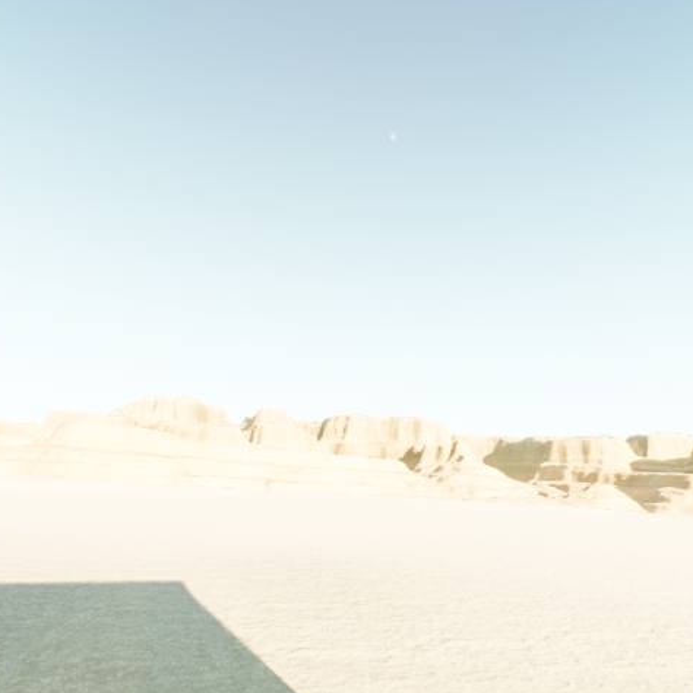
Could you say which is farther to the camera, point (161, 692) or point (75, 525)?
point (75, 525)

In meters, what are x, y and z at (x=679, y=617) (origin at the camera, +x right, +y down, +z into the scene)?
(10.38, 8.61, 14.28)

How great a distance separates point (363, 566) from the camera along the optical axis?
1917cm

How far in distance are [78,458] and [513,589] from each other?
71.1 meters

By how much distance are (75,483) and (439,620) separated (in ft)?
195

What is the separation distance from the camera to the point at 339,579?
53.9 feet

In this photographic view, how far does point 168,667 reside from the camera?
8.20 metres

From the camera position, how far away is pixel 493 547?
27794 mm

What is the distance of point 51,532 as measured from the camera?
22637mm

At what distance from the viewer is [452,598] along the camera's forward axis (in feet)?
48.4

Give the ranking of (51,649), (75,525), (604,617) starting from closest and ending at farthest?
(51,649) < (604,617) < (75,525)

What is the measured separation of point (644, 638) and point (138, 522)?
27377 millimetres

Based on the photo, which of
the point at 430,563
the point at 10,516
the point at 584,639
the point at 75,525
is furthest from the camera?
the point at 10,516

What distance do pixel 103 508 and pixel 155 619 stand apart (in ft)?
100

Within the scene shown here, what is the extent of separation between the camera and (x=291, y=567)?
1792cm

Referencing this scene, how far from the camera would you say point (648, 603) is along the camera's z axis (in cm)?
1596

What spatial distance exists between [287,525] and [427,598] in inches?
778

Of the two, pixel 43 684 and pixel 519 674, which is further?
pixel 519 674

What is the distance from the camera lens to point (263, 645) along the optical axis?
9.61m

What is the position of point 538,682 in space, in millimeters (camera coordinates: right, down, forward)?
(3745, 6626, 8729)

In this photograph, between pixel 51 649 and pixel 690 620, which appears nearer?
pixel 51 649

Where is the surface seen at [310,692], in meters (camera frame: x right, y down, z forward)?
(-0.63, 6.07, 7.63)

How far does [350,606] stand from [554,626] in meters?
5.67
